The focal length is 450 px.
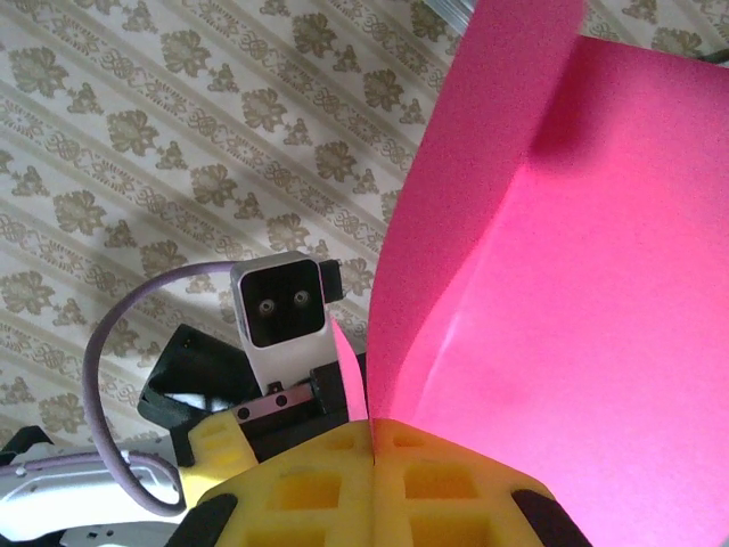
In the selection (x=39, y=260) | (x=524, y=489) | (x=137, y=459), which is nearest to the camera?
(x=524, y=489)

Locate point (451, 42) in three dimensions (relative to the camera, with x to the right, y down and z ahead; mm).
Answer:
(142, -391, 750)

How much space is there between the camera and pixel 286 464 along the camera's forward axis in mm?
72

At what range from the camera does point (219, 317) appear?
0.720 m

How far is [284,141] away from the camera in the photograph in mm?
710

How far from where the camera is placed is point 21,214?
638mm

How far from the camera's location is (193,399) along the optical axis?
279mm

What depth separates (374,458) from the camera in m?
0.073

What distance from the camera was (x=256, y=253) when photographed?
0.724 meters

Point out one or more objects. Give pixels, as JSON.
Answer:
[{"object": "paper", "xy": [547, 285]}]

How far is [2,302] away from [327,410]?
662 millimetres

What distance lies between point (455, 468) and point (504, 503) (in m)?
0.011

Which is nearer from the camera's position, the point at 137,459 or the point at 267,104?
the point at 137,459

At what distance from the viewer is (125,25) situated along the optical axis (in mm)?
636

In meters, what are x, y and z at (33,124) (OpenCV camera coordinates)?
(-0.476, -0.211, 0.626)

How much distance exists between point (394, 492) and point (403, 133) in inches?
29.26

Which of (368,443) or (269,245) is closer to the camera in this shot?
(368,443)
